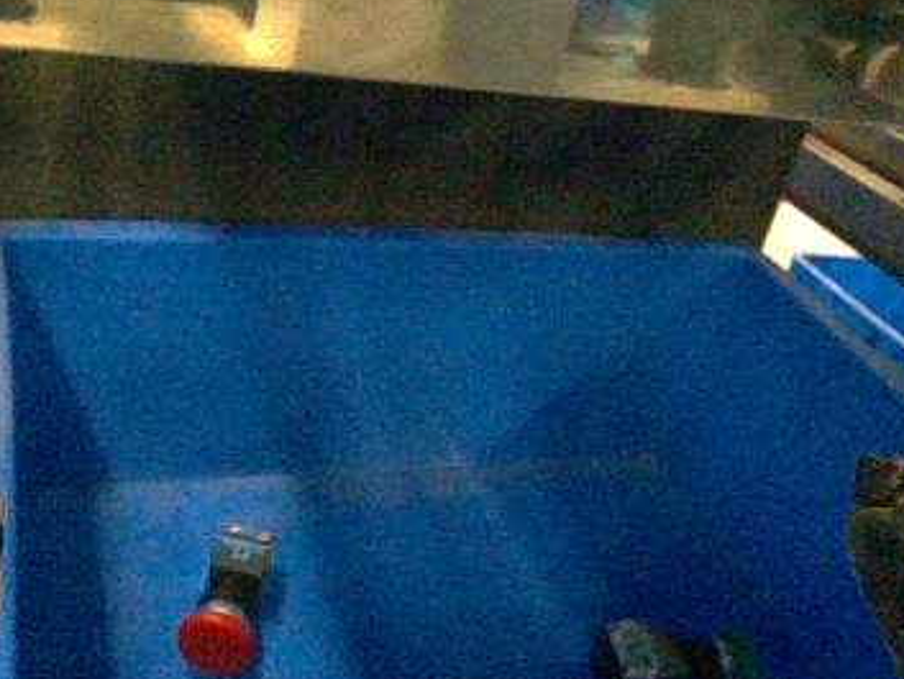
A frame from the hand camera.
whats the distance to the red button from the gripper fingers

42.8cm

